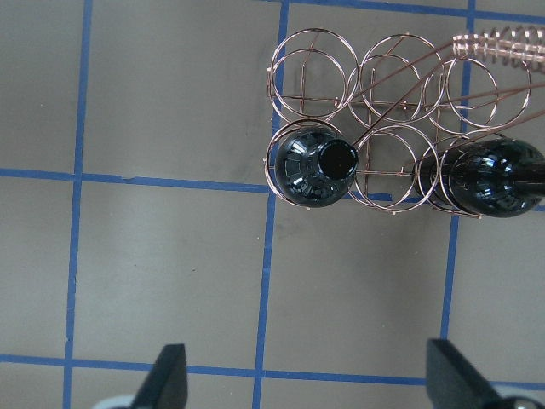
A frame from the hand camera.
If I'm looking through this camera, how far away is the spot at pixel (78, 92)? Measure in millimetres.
486 mm.

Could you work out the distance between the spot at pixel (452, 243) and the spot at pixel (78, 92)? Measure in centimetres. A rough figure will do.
51 cm.

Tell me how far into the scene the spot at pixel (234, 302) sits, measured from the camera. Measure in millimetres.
503 mm.

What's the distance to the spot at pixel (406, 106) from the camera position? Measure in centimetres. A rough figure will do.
49 cm.

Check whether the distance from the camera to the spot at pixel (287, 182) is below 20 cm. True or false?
False.

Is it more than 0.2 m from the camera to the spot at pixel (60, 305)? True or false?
True.

